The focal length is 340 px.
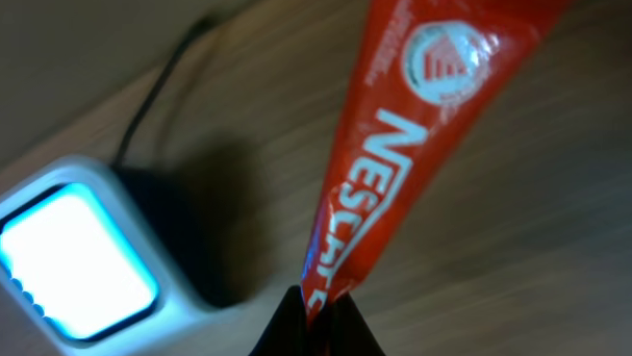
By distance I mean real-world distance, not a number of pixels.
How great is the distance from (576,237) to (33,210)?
0.961 ft

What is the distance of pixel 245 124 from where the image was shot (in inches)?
9.47

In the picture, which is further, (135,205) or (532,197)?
(532,197)

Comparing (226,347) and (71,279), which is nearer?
(71,279)

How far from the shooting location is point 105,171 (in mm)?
167

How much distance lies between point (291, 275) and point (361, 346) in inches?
6.73

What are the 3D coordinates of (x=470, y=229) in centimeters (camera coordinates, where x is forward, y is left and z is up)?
(20.3, -9.3, -3.1)

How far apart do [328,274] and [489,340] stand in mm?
180

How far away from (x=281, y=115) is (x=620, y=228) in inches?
8.36

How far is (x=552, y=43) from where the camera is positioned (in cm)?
19.8

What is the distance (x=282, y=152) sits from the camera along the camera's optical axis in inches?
9.17

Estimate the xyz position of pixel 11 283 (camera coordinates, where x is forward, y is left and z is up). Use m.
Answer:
(0.179, 0.161, -0.056)

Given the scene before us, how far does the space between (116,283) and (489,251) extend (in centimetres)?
21.0

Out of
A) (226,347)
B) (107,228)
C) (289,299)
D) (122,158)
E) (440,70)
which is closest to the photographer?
(440,70)

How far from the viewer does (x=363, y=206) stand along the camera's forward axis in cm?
6.7

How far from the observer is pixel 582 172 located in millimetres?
191

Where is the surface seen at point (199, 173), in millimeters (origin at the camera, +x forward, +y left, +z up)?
(247, 85, 3)

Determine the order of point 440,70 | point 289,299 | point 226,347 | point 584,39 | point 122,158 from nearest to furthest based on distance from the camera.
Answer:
1. point 440,70
2. point 289,299
3. point 584,39
4. point 226,347
5. point 122,158

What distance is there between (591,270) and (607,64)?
118mm

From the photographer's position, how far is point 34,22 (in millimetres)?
273

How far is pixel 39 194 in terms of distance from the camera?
6.64 inches

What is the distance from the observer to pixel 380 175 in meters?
0.066

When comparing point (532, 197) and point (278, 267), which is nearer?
point (532, 197)
